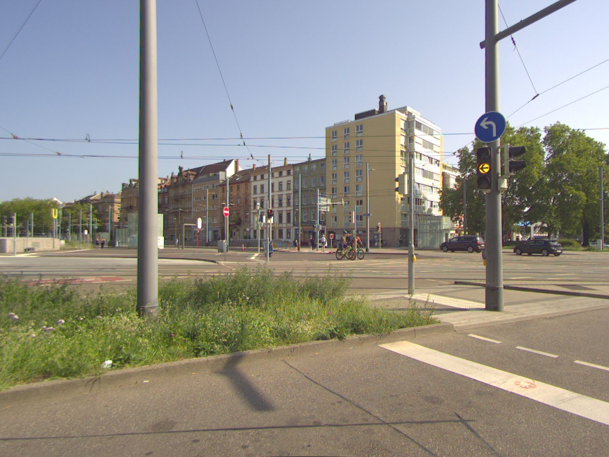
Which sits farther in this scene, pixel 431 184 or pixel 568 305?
pixel 431 184

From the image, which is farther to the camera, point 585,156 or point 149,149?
point 585,156

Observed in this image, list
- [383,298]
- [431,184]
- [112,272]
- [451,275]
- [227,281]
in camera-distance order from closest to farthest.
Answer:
[227,281] < [383,298] < [451,275] < [112,272] < [431,184]

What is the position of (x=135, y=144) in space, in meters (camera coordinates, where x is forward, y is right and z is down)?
(5.47, -2.45, -1.16)

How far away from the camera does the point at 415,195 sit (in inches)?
2687

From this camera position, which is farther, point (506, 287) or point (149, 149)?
point (506, 287)

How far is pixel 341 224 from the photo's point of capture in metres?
72.1

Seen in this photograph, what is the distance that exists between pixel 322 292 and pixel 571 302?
5.43 m

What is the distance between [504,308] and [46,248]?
43.3m

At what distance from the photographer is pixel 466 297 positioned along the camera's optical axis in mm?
8615

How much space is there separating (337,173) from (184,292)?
67425 millimetres

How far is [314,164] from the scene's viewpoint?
77.0 metres

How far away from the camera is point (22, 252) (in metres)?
32.0

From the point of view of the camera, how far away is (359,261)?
21.2 m

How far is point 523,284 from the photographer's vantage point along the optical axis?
414 inches

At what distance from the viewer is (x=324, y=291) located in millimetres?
6807

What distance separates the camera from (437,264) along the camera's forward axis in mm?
18861

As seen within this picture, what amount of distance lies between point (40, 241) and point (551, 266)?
45341 millimetres

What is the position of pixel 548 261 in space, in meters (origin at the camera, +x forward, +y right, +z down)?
(20.50, 13.48, 1.78)

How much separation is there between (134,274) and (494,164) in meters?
6.81

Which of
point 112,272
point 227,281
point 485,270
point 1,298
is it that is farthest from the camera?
point 112,272

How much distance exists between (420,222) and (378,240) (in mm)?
17260

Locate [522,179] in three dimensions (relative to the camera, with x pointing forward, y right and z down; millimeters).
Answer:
(56114, 32917, -7010)
